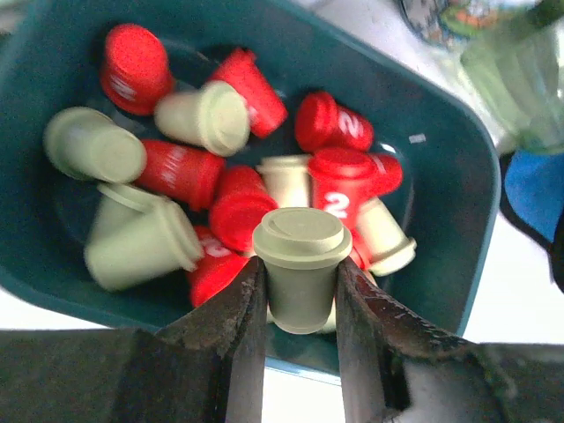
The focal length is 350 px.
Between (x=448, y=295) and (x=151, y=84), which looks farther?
(x=448, y=295)

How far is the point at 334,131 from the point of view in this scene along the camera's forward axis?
0.655ft

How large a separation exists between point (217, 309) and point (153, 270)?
0.243 feet

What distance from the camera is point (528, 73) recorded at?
217mm

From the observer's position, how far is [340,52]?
0.176 meters

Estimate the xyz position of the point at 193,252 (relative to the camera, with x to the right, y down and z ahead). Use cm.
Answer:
(-4.0, 1.8, 15.6)

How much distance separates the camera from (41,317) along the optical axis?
179mm

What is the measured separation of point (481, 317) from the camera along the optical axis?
0.874 feet

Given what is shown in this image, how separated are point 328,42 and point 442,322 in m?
0.163

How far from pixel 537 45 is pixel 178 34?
0.214 metres

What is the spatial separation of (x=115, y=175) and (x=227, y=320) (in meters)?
0.106

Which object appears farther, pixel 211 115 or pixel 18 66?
pixel 211 115

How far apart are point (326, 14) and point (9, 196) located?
0.217m

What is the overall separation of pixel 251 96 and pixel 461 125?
0.121 m

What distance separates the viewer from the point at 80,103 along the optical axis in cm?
17.9

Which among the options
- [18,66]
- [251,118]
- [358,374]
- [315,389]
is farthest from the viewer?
[315,389]

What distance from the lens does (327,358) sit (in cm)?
17.6

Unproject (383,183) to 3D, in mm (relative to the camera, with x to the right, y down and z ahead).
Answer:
(62, -18, 212)

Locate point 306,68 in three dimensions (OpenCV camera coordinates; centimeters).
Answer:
(1.3, -8.2, 19.4)

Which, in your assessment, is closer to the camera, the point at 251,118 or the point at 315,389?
the point at 251,118

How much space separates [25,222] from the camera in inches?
5.95

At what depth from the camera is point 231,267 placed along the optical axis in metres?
0.167

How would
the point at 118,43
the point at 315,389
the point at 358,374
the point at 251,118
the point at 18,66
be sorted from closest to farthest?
the point at 358,374 → the point at 18,66 → the point at 118,43 → the point at 251,118 → the point at 315,389
